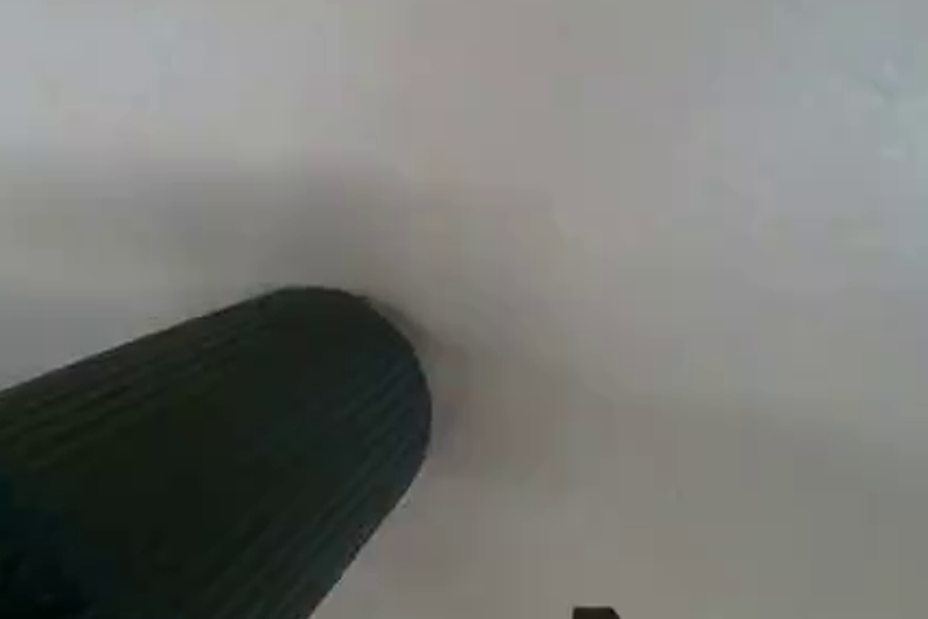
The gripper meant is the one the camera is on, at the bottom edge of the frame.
How far apart are the jaw tips and the ribbed vase at (x=183, y=491), in cm? No need to be exact. Leave out the unit.
4
